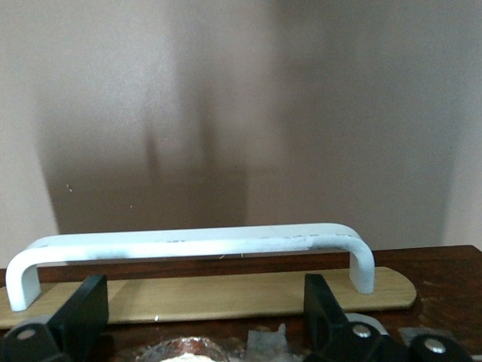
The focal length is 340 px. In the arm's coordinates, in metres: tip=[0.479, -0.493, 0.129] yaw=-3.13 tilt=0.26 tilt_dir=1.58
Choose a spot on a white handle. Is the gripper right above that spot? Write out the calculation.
White handle: pixel (290, 237)
Going straight down, the gripper lands at: (207, 284)
Gap right in the image ≈ 0.038 m
Gap up in the image ≈ 0.031 m
Image right, in the arm's axes = (cos(yaw), sin(yaw)) = (cos(-3.13), sin(-3.13)) = (-1.000, -0.012)
Image up, in the arm's axes = (-sin(yaw), cos(yaw)) = (0.012, -1.000)
Move = gap right * image right + gap up * image up = 0.038 * (-1.000, -0.012) + 0.031 * (0.012, -1.000) = (-0.038, -0.031) m
Goal = tip + move = (0.479, -0.493) + (-0.038, -0.031) = (0.441, -0.524) m
Length of the move = sqrt((-0.038)^2 + (-0.031)^2) = 0.049 m
Lined up (within 0.02 m)? 0.049 >= 0.02, so no
